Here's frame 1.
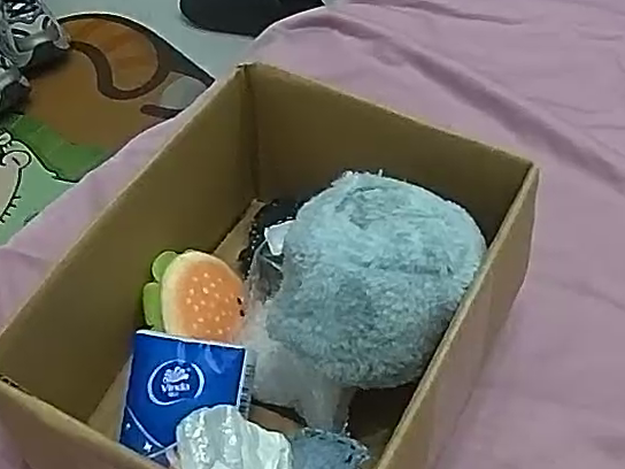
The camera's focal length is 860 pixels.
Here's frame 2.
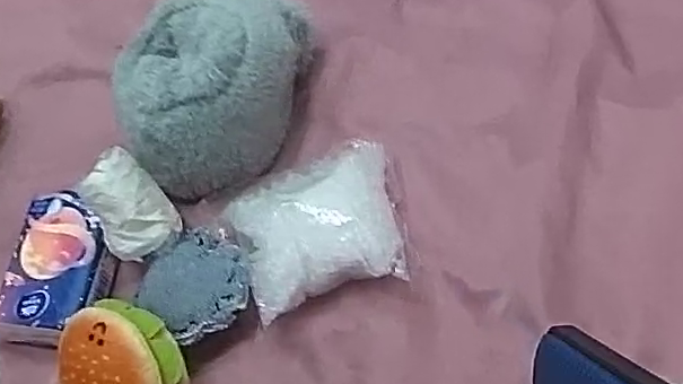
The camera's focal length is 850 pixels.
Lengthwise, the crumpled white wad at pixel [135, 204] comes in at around four centimetres.
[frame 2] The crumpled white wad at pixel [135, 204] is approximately three centimetres in width.
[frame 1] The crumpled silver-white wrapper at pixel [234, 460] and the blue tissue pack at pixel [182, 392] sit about five centimetres from each other.
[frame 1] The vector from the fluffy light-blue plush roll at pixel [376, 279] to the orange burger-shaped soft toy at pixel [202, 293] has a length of ten centimetres.
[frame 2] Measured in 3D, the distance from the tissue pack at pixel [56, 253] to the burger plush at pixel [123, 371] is nine centimetres.
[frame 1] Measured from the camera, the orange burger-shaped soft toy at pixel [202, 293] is thirty-seven centimetres away.
